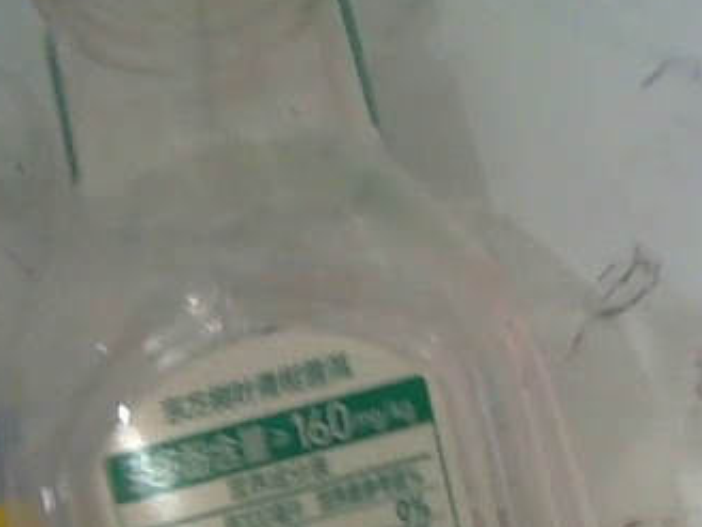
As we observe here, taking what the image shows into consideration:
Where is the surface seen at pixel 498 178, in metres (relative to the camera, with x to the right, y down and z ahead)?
(0.024, -0.014, 0.137)

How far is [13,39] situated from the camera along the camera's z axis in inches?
5.59

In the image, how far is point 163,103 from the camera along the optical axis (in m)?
0.129

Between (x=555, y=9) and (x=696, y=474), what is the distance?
80 mm

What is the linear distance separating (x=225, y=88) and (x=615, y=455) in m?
0.083

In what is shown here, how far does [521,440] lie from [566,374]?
13 millimetres

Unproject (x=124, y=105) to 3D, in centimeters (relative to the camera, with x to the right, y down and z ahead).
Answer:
(-3.5, -2.4, 13.1)

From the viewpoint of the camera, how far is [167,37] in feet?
0.426

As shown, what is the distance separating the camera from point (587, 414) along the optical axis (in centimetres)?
13.0

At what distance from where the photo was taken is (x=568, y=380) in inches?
5.16

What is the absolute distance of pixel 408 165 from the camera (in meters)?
0.137

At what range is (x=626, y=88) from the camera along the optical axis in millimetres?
140

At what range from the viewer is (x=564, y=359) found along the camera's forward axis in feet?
0.432

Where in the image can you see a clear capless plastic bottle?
(306, 491)

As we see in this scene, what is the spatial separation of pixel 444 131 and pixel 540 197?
1.9 centimetres
